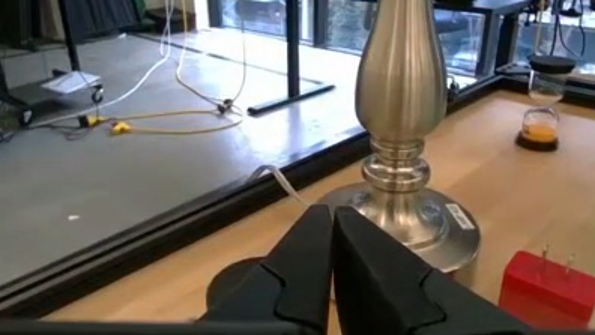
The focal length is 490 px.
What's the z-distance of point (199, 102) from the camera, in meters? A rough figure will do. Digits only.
3.25

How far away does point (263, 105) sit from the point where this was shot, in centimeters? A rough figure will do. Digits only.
312

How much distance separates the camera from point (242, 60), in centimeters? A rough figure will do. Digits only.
411

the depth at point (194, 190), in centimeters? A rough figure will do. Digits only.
221

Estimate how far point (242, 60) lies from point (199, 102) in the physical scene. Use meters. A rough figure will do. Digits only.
1.00

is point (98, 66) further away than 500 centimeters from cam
no

